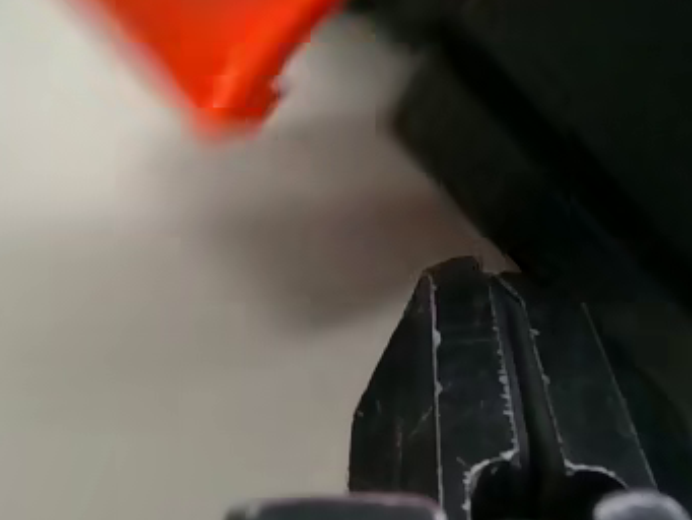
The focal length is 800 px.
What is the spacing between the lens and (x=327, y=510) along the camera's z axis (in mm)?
54

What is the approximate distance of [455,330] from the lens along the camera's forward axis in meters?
0.071

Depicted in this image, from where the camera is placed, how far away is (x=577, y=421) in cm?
6.2

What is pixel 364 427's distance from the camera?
0.067m

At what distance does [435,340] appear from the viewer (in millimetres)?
70

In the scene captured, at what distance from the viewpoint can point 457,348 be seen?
69 mm

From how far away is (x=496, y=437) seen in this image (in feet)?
0.198

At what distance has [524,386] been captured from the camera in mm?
67

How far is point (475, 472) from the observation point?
0.058 metres
